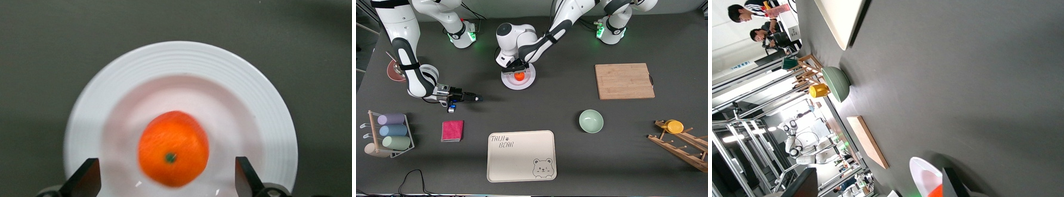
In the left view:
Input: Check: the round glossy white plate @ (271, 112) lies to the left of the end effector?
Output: no
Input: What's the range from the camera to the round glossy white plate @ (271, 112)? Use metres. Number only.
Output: 0.220
